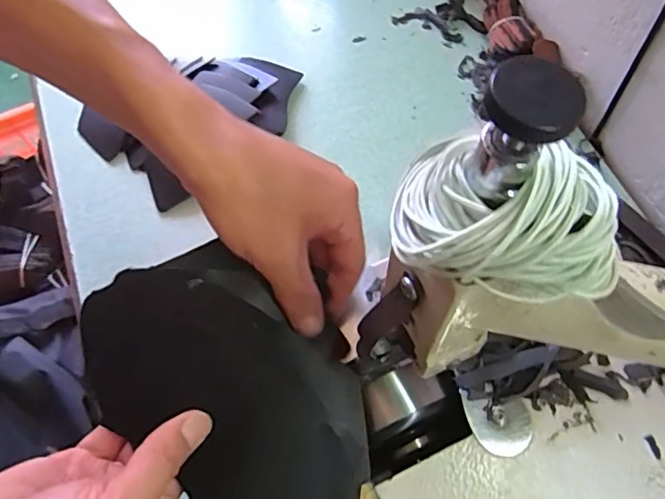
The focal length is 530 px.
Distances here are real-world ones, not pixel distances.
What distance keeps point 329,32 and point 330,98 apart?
0.343 ft

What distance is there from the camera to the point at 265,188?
27.1 centimetres

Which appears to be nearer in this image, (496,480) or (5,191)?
(496,480)

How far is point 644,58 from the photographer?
492 millimetres

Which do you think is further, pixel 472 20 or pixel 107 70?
pixel 472 20

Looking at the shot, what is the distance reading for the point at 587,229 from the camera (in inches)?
5.68

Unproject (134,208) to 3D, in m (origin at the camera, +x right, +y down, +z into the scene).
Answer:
(-0.192, -0.040, 0.535)

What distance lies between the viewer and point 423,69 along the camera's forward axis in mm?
635

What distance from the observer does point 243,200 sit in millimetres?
267

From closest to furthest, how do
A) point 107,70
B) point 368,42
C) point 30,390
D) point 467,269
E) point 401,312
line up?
1. point 467,269
2. point 401,312
3. point 107,70
4. point 30,390
5. point 368,42

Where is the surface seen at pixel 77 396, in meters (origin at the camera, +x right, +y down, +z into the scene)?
(-0.209, 0.121, 0.455)

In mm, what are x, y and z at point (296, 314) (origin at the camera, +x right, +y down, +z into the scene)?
(-20, 36, 299)

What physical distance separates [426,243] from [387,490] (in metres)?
0.178

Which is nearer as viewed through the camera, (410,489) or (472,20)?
(410,489)

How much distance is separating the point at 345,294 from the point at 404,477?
10.6 cm

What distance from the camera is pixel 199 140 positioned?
263mm

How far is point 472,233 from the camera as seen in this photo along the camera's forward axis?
0.149 metres

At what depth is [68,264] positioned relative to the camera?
51.2 centimetres

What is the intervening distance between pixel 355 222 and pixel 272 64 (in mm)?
389

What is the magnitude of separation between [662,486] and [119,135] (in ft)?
1.857

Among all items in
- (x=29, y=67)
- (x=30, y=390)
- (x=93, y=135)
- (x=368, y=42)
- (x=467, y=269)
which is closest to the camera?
(x=467, y=269)

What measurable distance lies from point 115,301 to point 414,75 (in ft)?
1.522

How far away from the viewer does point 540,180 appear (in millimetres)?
144
